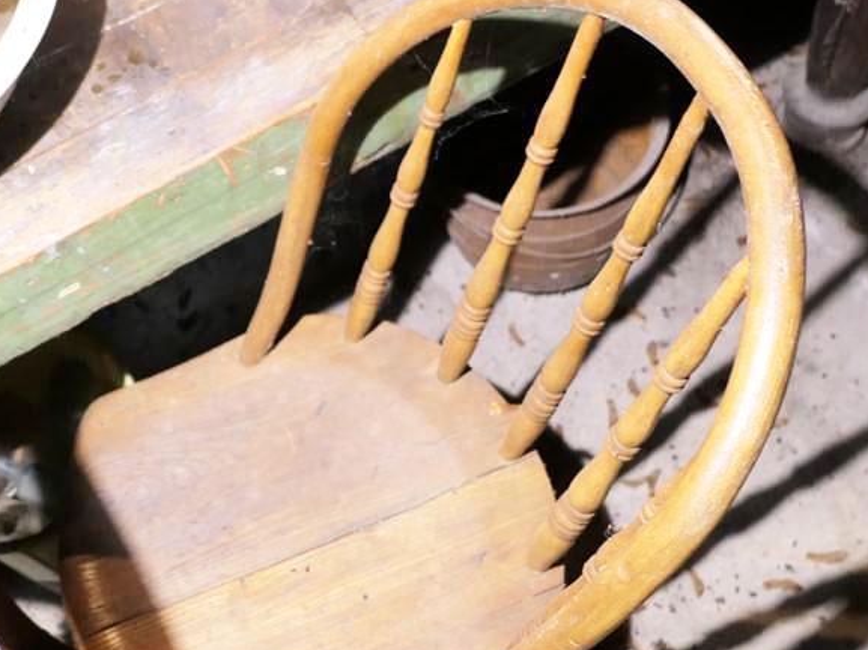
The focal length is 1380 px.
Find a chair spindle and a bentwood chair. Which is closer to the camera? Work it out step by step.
Chair spindle: pixel (518, 206), depth ≈ 79.7 cm
Bentwood chair: pixel (399, 465), depth ≈ 91.9 cm
Comparison: 79.7 < 91.9
Closer: chair spindle
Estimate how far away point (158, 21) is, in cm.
85.5
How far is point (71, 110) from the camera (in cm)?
83.4
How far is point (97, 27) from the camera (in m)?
0.855
